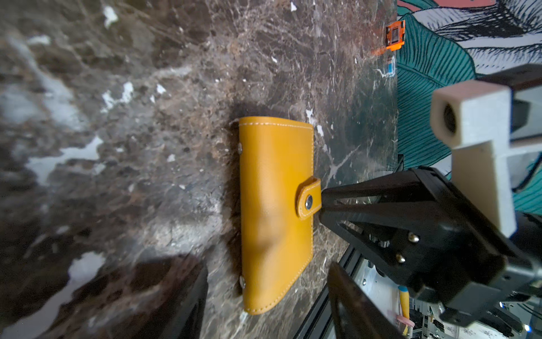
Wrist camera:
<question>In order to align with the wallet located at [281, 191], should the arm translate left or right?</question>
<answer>right</answer>
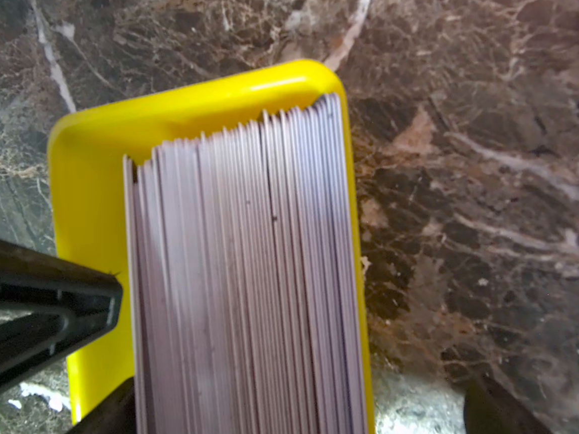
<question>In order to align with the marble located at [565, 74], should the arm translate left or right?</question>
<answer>right</answer>
